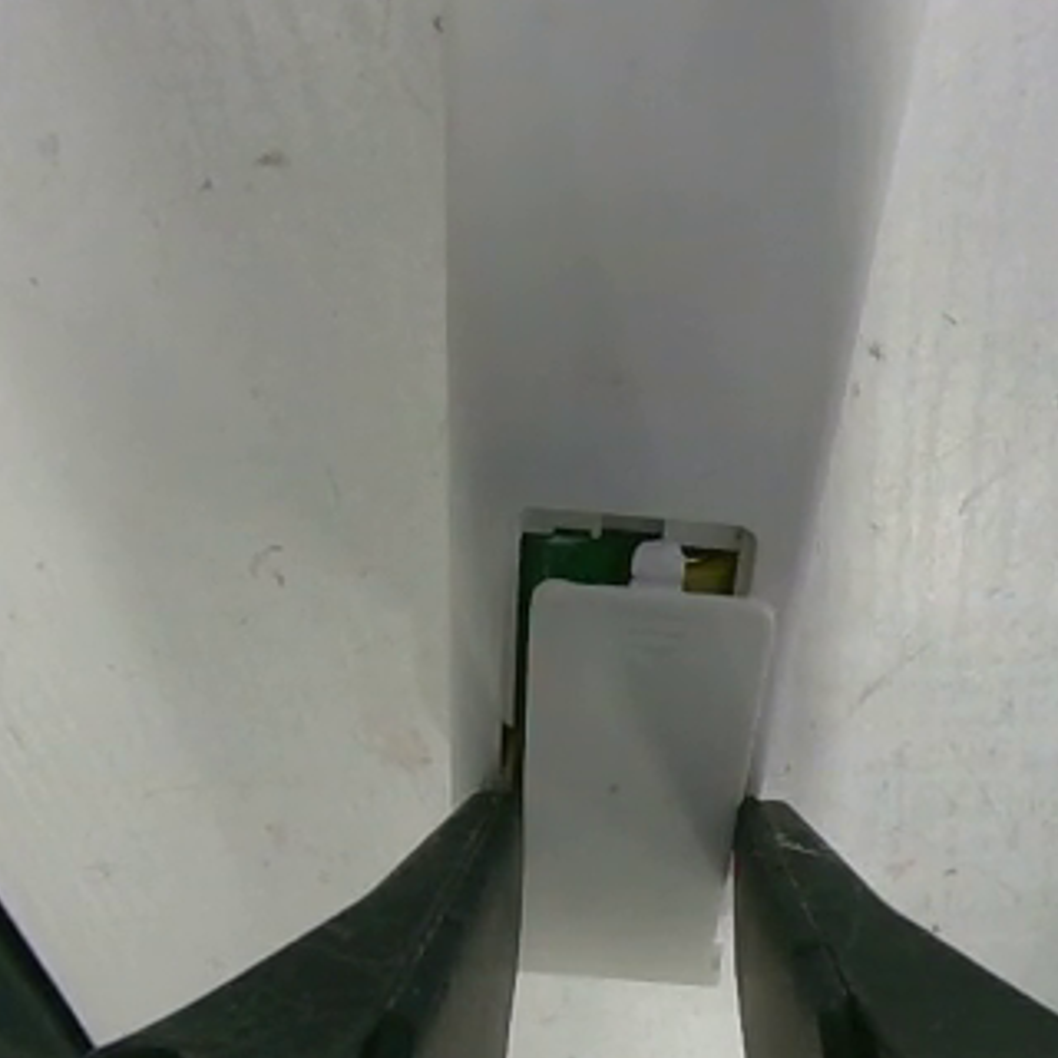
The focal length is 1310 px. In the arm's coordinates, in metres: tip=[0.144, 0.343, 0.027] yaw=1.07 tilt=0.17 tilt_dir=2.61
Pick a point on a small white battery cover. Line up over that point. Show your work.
Small white battery cover: pixel (649, 732)
Going straight down, the gripper lands at: (622, 824)
Offset right in the image ≈ 0.003 m
Offset up in the image ≈ 0.016 m
Image right, in the arm's axes = (cos(yaw), sin(yaw)) = (cos(1.07), sin(1.07)) = (0.480, 0.877)
Image up, in the arm's axes = (-sin(yaw), cos(yaw)) = (-0.877, 0.480)
Move = offset right × image right + offset up × image up = 0.003 × (0.480, 0.877) + 0.016 × (-0.877, 0.480) = (-0.013, 0.010) m
New position = tip + move = (0.144, 0.343) + (-0.013, 0.010) = (0.131, 0.353) m
Length of the move = √((-0.013)² + 0.010²) = 0.016 m
Already lined up (within 0.02 m)? 0.016 < 0.02, so yes
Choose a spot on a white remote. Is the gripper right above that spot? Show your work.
White remote: pixel (672, 203)
Going straight down, the gripper lands at: (622, 824)
Offset right in the image ≈ 0.004 m
Offset up in the image ≈ 0.072 m
Image right, in the arm's axes = (cos(yaw), sin(yaw)) = (cos(1.07), sin(1.07)) = (0.480, 0.877)
Image up, in the arm's axes = (-sin(yaw), cos(yaw)) = (-0.877, 0.480)
Move = offset right × image right + offset up × image up = 0.004 × (0.480, 0.877) + 0.072 × (-0.877, 0.480) = (-0.061, 0.038) m
New position = tip + move = (0.144, 0.343) + (-0.061, 0.038) = (0.083, 0.381) m
Length of the move = √((-0.061)² + 0.038²) = 0.072 m
Lined up (within 0.02 m)? 0.072 ≥ 0.02, so no
